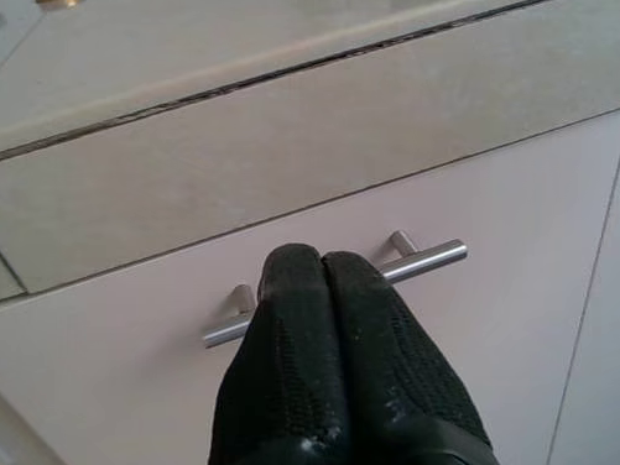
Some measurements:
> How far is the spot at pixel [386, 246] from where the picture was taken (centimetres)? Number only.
30.4
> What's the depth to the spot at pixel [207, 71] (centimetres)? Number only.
21.2
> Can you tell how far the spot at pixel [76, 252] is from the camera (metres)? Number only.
0.239
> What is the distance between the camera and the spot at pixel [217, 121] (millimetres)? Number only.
221
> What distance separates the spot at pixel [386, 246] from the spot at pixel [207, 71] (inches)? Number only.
5.9
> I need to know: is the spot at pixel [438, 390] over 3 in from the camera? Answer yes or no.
no
